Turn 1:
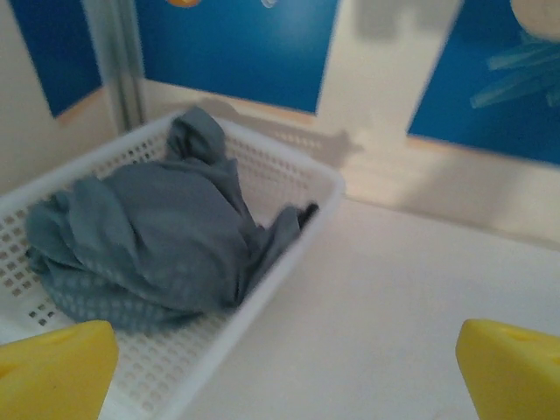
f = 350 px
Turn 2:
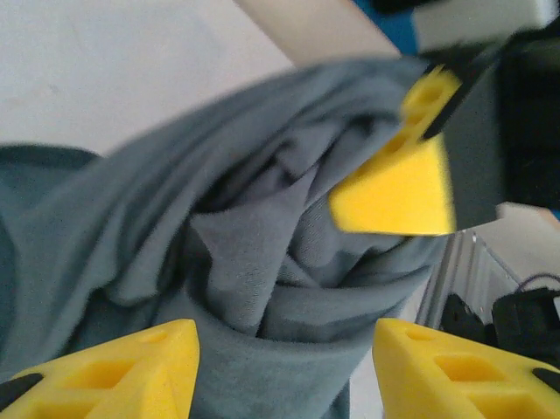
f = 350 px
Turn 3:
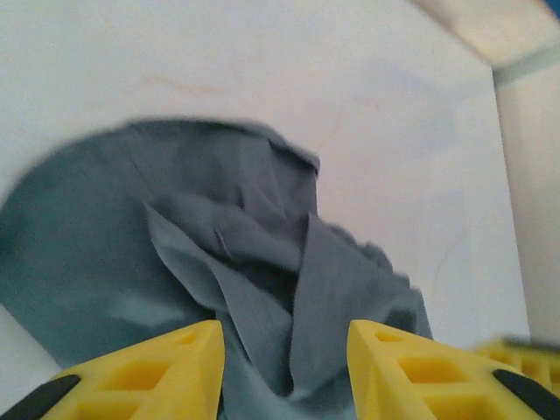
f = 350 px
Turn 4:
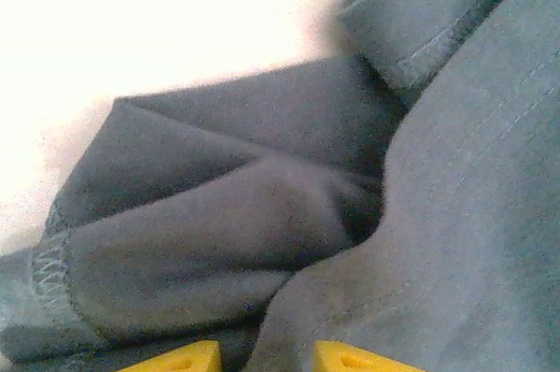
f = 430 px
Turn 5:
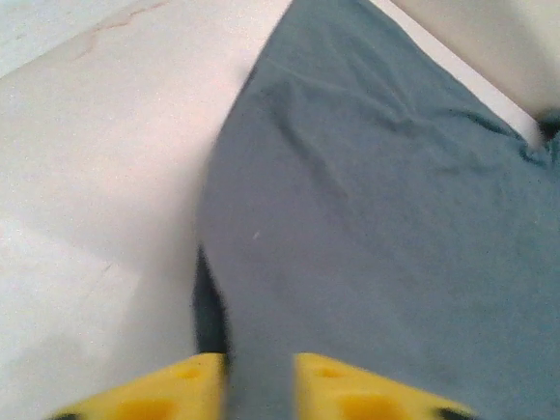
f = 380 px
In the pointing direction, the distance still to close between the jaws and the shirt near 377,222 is 231mm.
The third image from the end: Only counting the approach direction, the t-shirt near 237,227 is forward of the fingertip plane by 134mm.
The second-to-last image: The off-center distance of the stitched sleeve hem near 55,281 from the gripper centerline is 41mm left.
